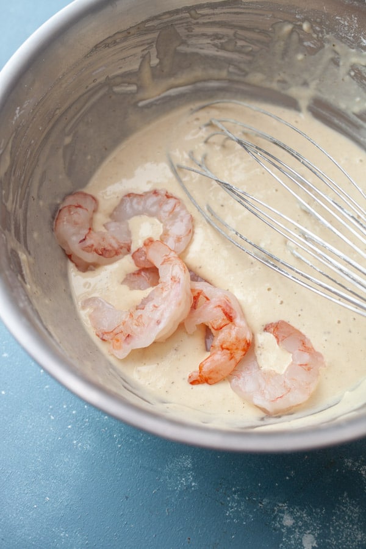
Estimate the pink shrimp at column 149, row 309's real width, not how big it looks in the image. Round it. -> 4 cm
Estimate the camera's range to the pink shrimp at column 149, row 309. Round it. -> 34 cm
